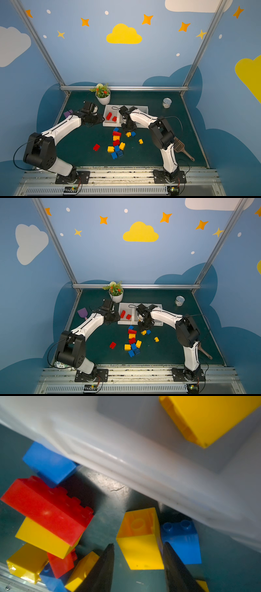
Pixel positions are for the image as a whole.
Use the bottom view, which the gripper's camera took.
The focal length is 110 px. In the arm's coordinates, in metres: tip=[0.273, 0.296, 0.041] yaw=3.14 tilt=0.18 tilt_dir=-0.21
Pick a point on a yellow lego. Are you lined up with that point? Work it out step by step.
Yellow lego: at (140, 540)
Going straight down, the gripper lands at: (134, 549)
Offset right in the image ≈ 0.005 m
Offset up in the image ≈ 0.014 m
Image right, in the arm's axes = (cos(yaw), sin(yaw)) = (cos(3.14), sin(3.14)) = (-1.000, 0.002)
Image up, in the arm's axes = (-sin(yaw), cos(yaw)) = (-0.002, -1.000)
Move = offset right × image right + offset up × image up = 0.005 × (-1.000, 0.002) + 0.014 × (-0.002, -1.000) = (-0.005, -0.014) m
New position = tip + move = (0.273, 0.296) + (-0.005, -0.014) = (0.268, 0.282) m
Distance to move = √((-0.005)² + (-0.014)²) = 0.015 m
Lined up (within 0.02 m)? 0.015 < 0.02, so yes
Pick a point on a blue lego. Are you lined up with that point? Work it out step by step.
Blue lego: at (182, 541)
Going straight down, the gripper lands at: (134, 549)
Offset right in the image ≈ 0.042 m
Offset up in the image ≈ 0.000 m
Image right, in the arm's axes = (cos(yaw), sin(yaw)) = (cos(3.14), sin(3.14)) = (-1.000, 0.002)
Image up, in the arm's axes = (-sin(yaw), cos(yaw)) = (-0.002, -1.000)
Move = offset right × image right + offset up × image up = 0.042 × (-1.000, 0.002) + 0.000 × (-0.002, -1.000) = (-0.042, 0.000) m
New position = tip + move = (0.273, 0.296) + (-0.042, 0.000) = (0.231, 0.296) m
Distance to move = √((-0.042)² + 0.000²) = 0.042 m
Lined up (within 0.02 m)? 0.042 ≥ 0.02, so no
